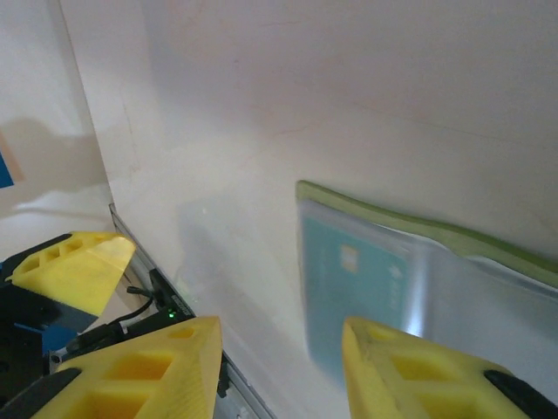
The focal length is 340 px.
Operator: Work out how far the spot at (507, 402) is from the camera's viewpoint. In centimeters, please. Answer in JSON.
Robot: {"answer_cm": 5.5}
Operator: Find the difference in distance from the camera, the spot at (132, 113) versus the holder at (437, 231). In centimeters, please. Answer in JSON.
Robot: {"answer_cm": 23.9}
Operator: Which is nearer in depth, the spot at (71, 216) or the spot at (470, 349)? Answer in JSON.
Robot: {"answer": "spot at (470, 349)"}
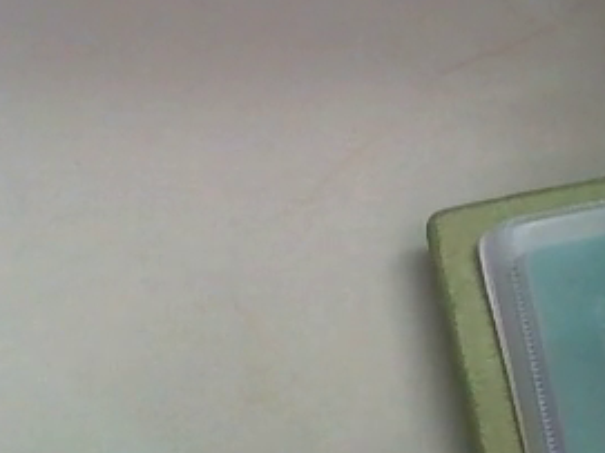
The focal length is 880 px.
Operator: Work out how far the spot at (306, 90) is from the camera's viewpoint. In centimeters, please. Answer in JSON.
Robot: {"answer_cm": 18.0}
